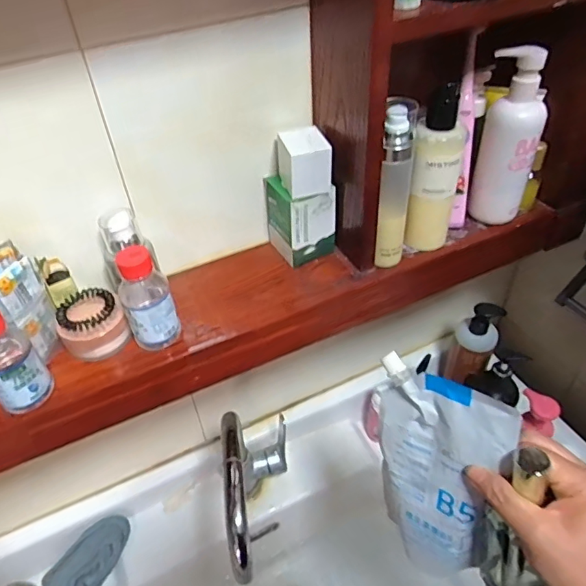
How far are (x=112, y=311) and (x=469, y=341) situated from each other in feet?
1.82

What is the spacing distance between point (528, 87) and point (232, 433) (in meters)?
0.48

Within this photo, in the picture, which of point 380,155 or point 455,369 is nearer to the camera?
point 380,155

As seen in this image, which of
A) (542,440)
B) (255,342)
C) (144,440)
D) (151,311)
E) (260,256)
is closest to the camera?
(542,440)

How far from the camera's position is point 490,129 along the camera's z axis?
51.5cm

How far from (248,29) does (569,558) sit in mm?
488

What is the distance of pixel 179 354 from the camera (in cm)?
47.9

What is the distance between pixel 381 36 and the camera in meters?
0.37

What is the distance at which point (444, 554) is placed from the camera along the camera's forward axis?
17.52 inches

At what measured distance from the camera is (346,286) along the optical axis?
1.710 feet

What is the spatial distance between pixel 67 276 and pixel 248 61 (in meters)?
0.28

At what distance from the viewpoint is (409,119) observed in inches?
16.93

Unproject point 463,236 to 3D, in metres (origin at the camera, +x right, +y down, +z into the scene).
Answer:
(0.195, -0.066, 0.563)

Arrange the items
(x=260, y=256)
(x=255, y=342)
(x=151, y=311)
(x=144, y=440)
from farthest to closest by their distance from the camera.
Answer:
1. (x=144, y=440)
2. (x=260, y=256)
3. (x=255, y=342)
4. (x=151, y=311)

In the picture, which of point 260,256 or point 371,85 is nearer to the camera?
point 371,85

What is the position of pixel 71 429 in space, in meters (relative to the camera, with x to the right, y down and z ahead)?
(-0.213, 0.131, 0.465)

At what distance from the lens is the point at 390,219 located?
19.40 inches

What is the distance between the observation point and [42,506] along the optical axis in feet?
2.25

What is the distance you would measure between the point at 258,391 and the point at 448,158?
1.615ft

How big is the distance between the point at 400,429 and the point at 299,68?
35.2 centimetres

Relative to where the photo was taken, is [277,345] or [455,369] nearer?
[277,345]

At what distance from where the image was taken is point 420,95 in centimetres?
55.0

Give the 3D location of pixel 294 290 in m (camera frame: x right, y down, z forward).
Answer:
(0.001, -0.003, 0.521)
